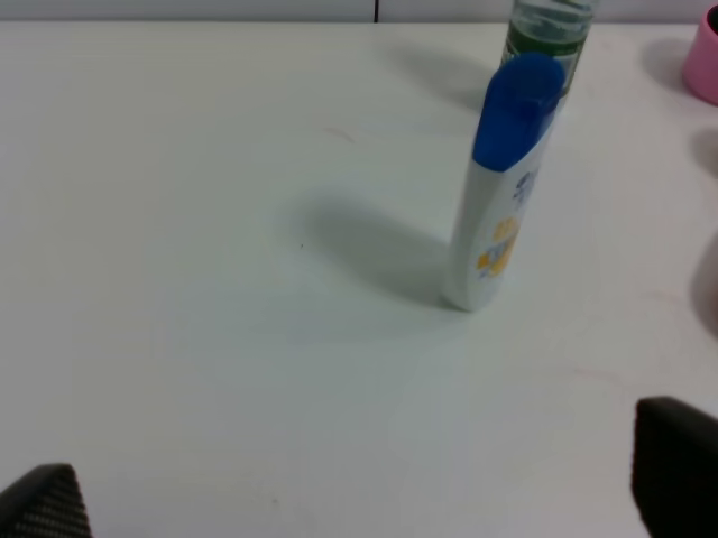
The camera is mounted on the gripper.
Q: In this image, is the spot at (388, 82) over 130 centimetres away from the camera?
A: No.
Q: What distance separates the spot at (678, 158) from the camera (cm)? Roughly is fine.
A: 56 centimetres.
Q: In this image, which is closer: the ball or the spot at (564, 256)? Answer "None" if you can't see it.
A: None
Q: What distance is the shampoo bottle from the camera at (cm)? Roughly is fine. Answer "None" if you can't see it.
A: 35 centimetres.
